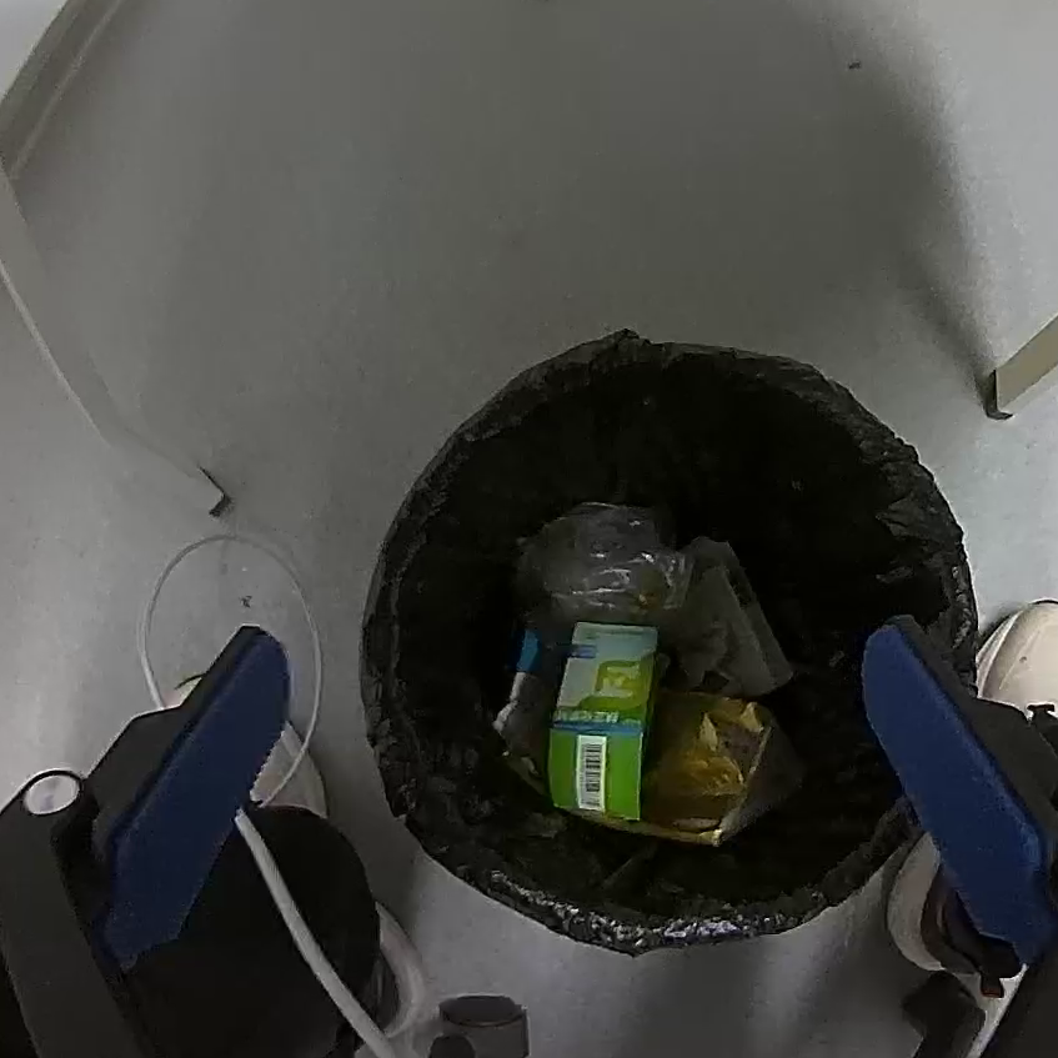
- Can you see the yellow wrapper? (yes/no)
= yes
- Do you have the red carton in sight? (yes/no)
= no
